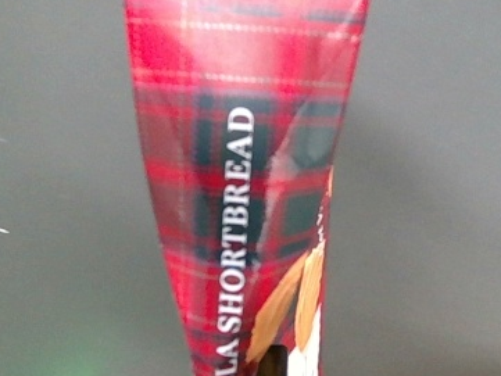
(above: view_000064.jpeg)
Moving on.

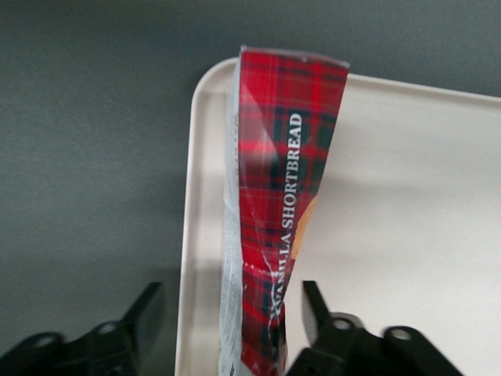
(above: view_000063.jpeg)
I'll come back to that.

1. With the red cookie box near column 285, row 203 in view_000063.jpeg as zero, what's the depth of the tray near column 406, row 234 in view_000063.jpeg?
The tray near column 406, row 234 in view_000063.jpeg is 13.0 cm farther back.
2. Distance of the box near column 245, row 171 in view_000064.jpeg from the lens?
8.8 cm from the camera.
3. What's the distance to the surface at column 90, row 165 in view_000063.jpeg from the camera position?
That's 19.7 cm.
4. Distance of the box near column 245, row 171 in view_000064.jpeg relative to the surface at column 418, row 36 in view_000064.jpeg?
About 45.7 cm, straight-line.
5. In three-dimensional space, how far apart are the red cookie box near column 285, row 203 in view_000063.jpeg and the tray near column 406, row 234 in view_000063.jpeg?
Around 17.5 cm, point to point.
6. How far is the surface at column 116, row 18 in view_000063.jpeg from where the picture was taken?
Close to 18.8 cm.
